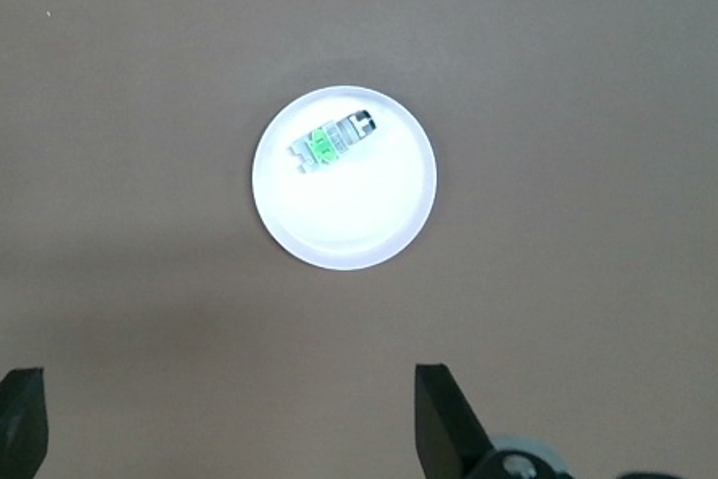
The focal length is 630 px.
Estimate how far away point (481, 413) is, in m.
0.649
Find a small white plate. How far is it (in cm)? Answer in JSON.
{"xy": [345, 216], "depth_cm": 64.0}
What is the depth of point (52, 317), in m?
0.646
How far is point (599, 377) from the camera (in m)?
0.648
